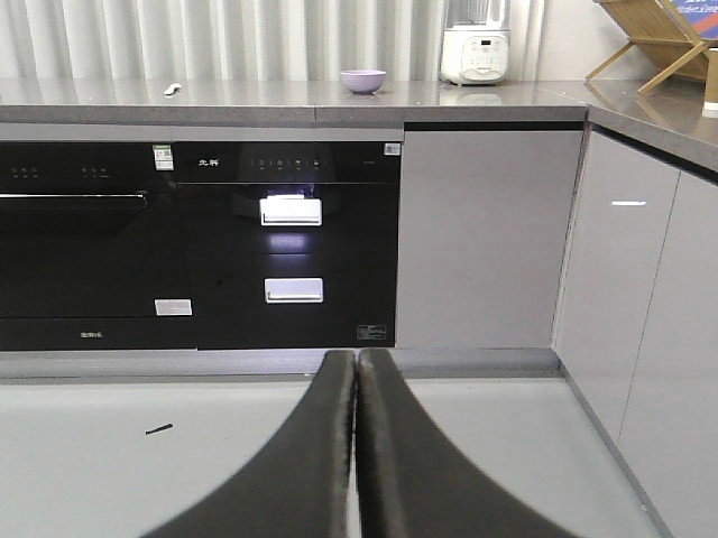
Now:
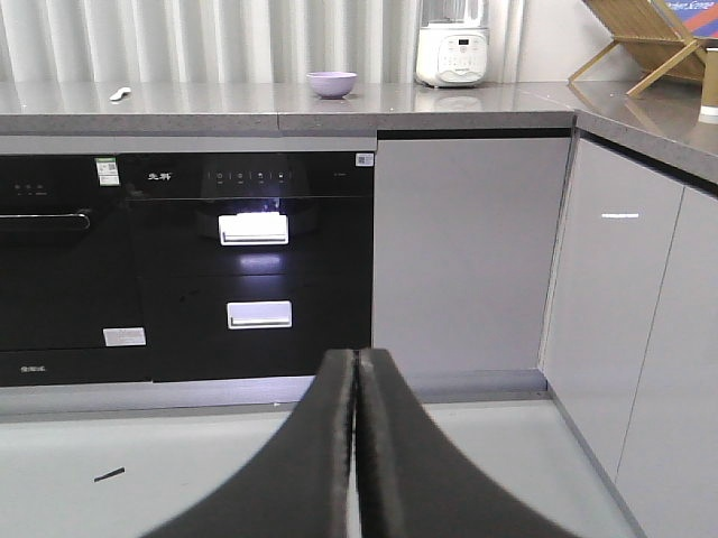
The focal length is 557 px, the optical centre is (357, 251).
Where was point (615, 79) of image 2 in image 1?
[631, 78]
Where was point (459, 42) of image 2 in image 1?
[481, 42]
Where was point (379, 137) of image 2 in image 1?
[406, 128]
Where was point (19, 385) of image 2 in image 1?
[79, 349]
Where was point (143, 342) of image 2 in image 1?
[189, 312]
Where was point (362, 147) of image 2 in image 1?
[390, 137]
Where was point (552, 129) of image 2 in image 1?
[565, 122]
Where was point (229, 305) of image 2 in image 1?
[266, 281]
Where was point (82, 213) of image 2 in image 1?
[140, 194]
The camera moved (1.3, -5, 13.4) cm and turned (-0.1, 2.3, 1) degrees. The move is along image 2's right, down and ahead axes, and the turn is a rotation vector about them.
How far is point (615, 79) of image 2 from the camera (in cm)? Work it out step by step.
Same point in image 1: (631, 78)
Lens distortion: small
Without the rotation = (631, 78) rotated by (0.1, -2.3, -1) degrees = (601, 76)
Shift in x = 601 - 615 = -14 px
Pixels from centre = 601 - 357 = 244 px
Depth = (focal length × move right - pixels from centre × move ahead) / shift = (557 × 1.3 - 244 × 13.4) / (-14) = (724.1 - 3269.6) / (-14) = -2545.5 / (-14) = 181.8 cm
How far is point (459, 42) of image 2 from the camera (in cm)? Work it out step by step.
Same point in image 1: (481, 42)
Lens distortion: small
Without the rotation = (481, 42) rotated by (0.1, -2.3, -1) degrees = (454, 41)
Shift in x = 454 - 459 = -5 px, too small to triangulate
Estimated depth ≈ 161.4 cm
